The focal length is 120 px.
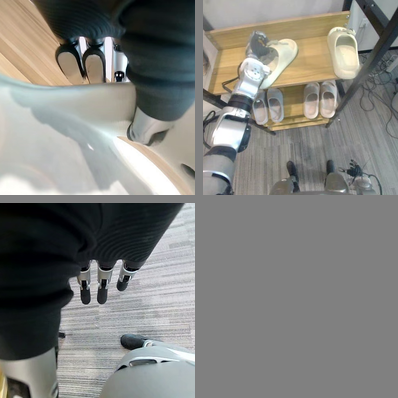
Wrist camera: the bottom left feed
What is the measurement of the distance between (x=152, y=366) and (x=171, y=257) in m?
0.613

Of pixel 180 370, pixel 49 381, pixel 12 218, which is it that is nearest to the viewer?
pixel 12 218

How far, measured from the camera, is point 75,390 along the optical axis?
1.732ft

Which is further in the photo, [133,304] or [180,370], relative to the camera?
[133,304]

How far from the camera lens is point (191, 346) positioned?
0.459 metres

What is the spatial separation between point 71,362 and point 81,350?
0.074 meters

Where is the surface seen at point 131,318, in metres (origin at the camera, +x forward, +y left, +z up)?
(0.554, -0.153, -0.083)

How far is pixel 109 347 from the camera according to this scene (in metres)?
0.544

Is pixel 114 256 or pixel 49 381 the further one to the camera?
pixel 114 256

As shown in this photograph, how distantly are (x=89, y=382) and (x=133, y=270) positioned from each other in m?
0.559

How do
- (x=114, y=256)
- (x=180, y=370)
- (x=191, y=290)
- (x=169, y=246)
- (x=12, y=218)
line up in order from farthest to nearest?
1. (x=169, y=246)
2. (x=191, y=290)
3. (x=180, y=370)
4. (x=114, y=256)
5. (x=12, y=218)

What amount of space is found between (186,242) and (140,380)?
70.5 centimetres

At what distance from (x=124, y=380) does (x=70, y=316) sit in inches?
22.19

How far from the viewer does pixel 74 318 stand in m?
0.635

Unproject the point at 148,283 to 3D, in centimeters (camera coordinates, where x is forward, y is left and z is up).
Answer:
(58.1, -23.8, 7.9)

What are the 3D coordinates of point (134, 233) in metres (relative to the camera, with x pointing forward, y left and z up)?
(0.064, -0.019, 0.034)

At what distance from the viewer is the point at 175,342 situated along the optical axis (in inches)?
18.80

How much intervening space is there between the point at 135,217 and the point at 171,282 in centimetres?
58.9

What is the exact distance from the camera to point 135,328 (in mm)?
537

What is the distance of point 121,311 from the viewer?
57.8cm

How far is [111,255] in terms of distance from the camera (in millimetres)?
82

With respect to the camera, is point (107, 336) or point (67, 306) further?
point (67, 306)

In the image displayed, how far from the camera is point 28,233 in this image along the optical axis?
38mm
